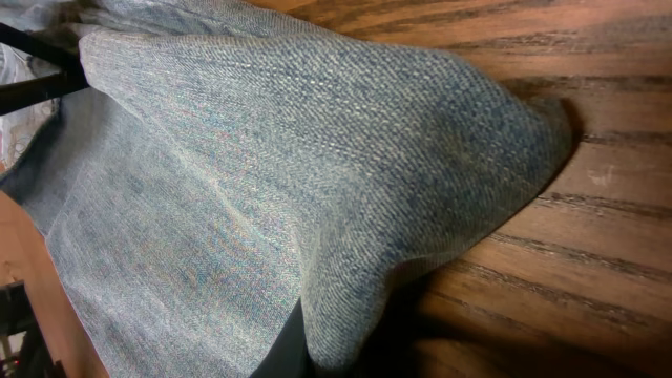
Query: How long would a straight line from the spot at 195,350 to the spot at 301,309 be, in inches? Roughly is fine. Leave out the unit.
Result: 3
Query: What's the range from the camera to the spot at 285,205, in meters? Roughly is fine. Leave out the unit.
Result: 0.10
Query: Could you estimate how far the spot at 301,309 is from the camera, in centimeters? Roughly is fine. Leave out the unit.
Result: 8
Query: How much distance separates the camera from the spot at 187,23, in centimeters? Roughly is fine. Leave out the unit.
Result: 14
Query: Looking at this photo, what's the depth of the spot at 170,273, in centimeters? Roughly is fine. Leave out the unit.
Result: 14
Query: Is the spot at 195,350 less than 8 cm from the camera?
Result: No
